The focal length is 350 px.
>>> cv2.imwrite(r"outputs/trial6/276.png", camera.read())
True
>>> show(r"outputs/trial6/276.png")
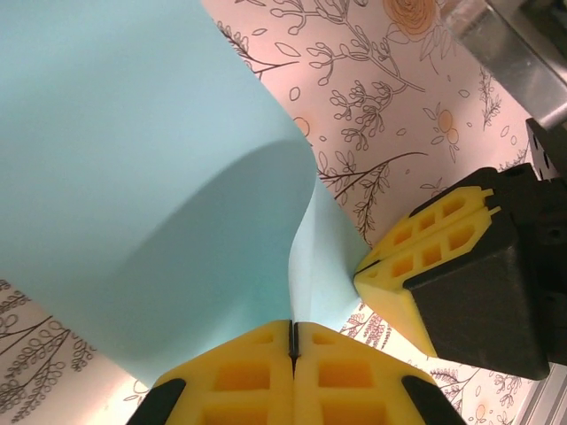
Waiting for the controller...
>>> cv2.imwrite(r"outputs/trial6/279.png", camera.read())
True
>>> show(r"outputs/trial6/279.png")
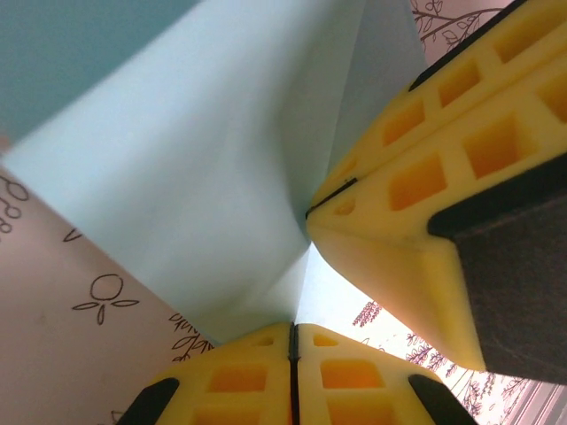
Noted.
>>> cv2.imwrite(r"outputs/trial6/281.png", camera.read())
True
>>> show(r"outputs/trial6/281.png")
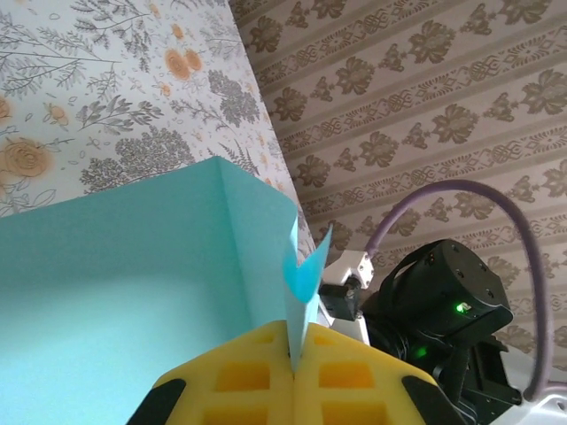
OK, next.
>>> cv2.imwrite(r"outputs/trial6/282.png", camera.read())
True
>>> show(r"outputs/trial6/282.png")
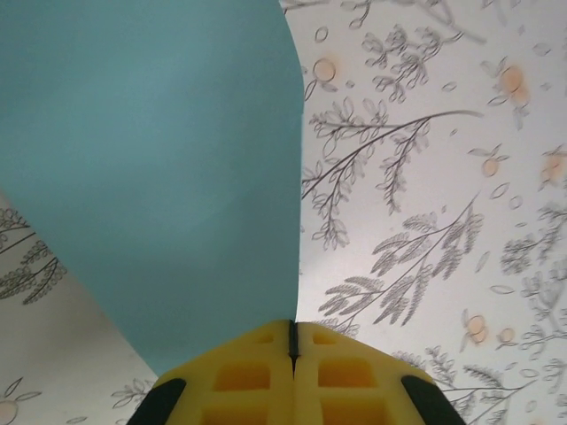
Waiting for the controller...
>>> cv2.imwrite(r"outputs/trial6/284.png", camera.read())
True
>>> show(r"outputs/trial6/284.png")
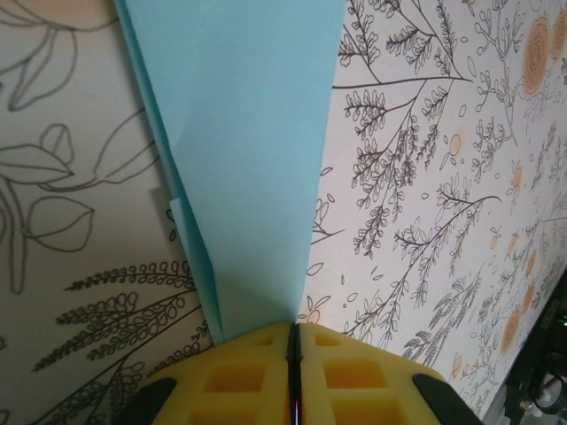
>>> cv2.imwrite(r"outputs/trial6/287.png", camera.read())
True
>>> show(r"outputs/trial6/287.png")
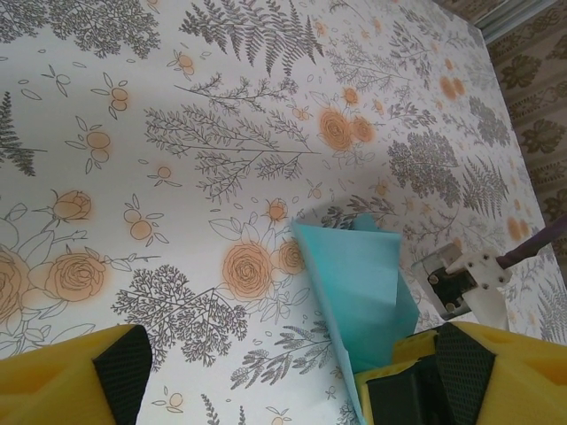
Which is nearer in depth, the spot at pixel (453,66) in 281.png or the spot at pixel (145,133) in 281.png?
The spot at pixel (145,133) in 281.png sits closer.
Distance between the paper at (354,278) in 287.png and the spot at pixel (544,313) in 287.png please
Best guess: 41.2 cm.
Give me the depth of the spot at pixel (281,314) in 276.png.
Around 13.7 cm.
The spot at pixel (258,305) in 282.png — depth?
That's 13.1 cm.
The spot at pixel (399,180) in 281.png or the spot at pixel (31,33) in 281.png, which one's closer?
The spot at pixel (31,33) in 281.png sits closer.
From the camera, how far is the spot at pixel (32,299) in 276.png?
Looks like 9.7 cm.
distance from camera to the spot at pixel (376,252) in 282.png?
That's 14.3 cm.
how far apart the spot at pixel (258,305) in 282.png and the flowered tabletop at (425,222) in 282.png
Roughly 8.0 cm in a straight line.
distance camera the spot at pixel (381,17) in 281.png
About 58.6 cm from the camera.
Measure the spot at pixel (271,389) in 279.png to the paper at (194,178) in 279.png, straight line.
Estimated: 4.2 cm.
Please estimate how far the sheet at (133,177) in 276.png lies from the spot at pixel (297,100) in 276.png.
They're about 7.0 cm apart.
